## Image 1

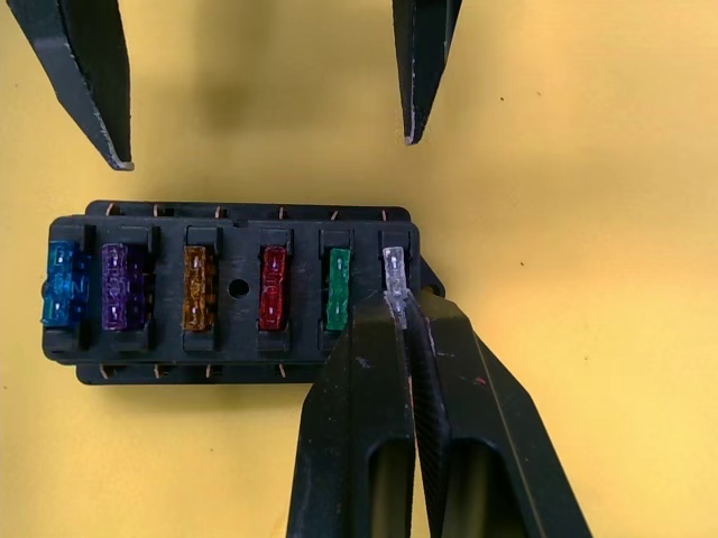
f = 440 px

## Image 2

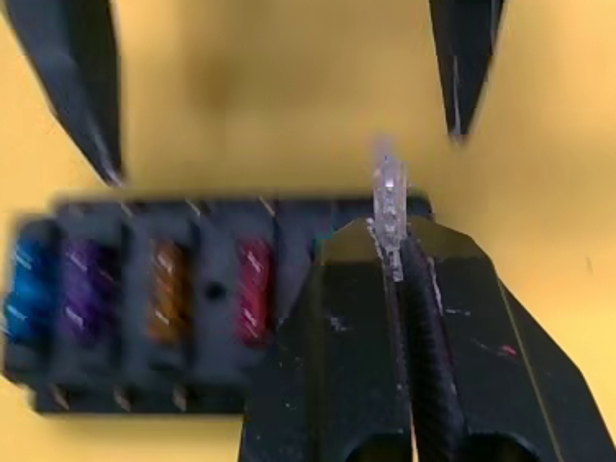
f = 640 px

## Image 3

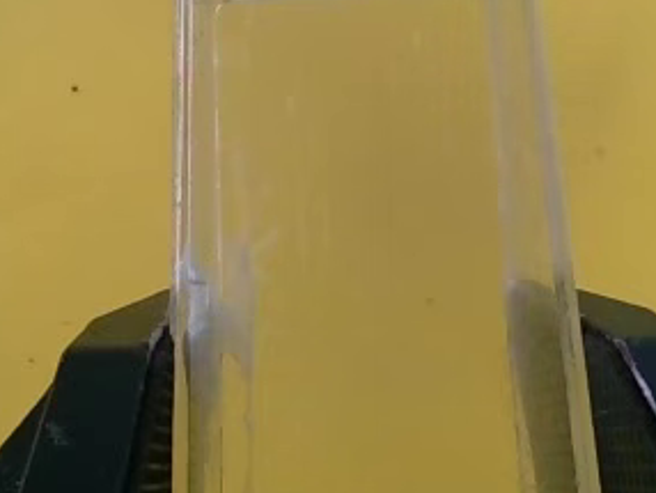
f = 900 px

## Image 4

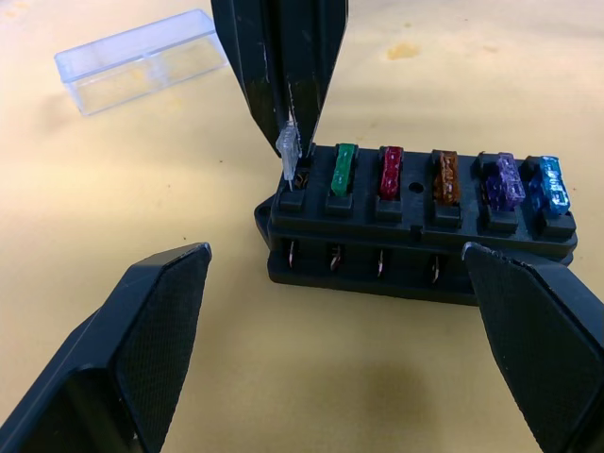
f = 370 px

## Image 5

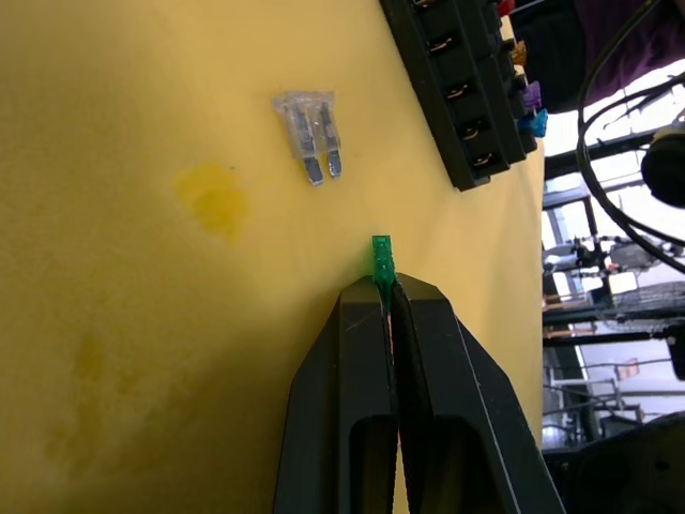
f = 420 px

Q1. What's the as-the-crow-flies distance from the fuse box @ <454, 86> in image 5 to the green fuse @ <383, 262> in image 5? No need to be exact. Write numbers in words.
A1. Ninety-five millimetres

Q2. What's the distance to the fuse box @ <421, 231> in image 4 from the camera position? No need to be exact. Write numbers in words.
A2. One hundred ten millimetres

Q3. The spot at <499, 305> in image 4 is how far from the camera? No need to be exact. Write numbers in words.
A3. Eighty-three millimetres

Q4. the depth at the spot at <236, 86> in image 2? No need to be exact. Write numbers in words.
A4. One hundred seventy-seven millimetres

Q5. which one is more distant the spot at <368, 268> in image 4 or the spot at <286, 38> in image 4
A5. The spot at <368, 268> in image 4

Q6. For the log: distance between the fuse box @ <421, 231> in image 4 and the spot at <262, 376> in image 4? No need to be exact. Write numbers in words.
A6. Sixty-four millimetres

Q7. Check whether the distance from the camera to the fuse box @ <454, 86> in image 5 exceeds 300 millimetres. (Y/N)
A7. N

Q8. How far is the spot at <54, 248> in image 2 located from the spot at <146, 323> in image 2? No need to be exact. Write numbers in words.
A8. Twenty-nine millimetres

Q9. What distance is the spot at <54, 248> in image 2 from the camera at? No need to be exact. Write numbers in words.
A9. One hundred fifty-one millimetres

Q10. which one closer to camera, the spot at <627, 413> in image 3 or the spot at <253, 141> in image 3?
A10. The spot at <627, 413> in image 3

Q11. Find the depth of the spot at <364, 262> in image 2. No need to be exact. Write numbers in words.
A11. Seventy-seven millimetres

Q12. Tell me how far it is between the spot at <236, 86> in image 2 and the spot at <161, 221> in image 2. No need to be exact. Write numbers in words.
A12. Forty-eight millimetres

